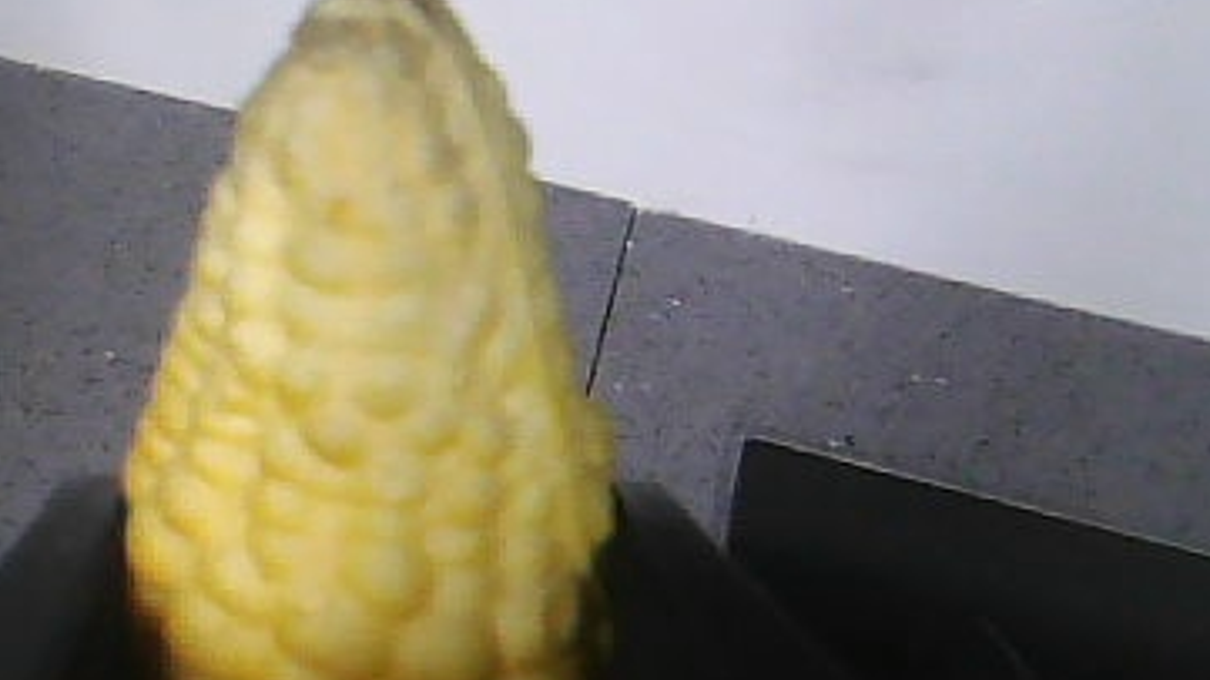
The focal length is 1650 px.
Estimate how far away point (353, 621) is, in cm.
9.7
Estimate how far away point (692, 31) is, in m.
0.63
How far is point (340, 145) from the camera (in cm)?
9.7
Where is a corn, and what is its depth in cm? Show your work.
Location: (367, 473)
Opposite edges: (131, 507), (607, 513)
Size in pixels = √((607 - 131)² + (513 - 507)²) = 476 px
Real size ≈ 3.0 cm
Distance = focal length × real size / size in pixels = 1650 × 3.0 / 476 = 10.4 cm
